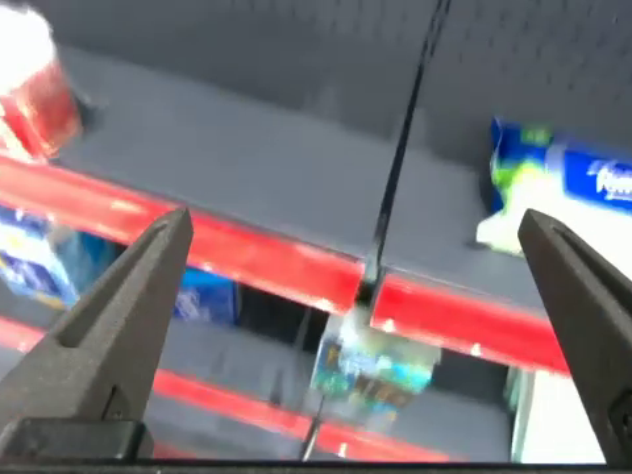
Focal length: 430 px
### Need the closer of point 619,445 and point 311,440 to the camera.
point 619,445

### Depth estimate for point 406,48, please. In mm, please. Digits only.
491

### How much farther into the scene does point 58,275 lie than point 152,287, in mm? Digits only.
527

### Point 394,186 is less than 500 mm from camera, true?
yes

